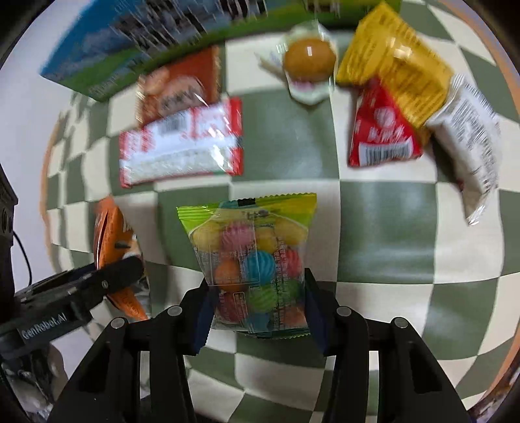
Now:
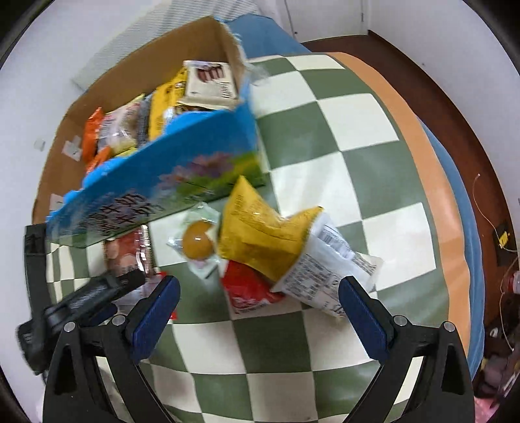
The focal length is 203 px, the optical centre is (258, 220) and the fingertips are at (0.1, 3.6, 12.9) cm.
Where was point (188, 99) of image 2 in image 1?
out of view
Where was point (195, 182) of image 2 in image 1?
out of view
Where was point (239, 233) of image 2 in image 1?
[386, 44]
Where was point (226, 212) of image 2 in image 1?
[363, 25]
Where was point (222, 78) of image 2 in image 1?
out of view
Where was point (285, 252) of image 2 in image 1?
[438, 86]
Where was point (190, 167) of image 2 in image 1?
out of view
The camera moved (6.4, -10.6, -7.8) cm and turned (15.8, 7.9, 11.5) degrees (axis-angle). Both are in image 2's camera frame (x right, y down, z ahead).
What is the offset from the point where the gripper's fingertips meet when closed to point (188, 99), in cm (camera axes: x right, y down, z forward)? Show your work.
Match in image 1: out of view, so can't triangulate
Depth ~ 19.3 cm
Right of the camera ~ -8.1 cm
Down from the camera ~ -13.9 cm
From the fingertips = (right, down, depth) - fingertips = (-8.1, -13.9, 19.3) - (0.1, 3.6, 12.9) = (-8.2, -17.5, 6.4) cm
Between the fingers? no
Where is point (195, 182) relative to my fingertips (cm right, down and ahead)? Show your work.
Match in image 1: out of view, so can't triangulate
Depth ~ 16.7 cm
Right of the camera ~ -5.5 cm
Down from the camera ~ -3.2 cm
From the fingertips = (right, down, depth) - fingertips = (-5.5, -3.2, 16.7) - (0.1, 3.6, 12.9) = (-5.6, -6.8, 3.8) cm
Between the fingers? no
